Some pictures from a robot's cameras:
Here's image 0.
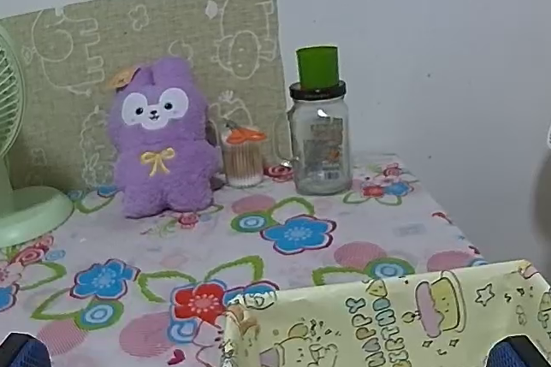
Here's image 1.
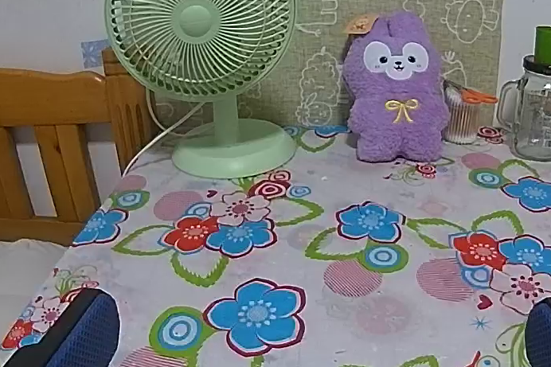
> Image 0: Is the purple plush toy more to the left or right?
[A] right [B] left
[B] left
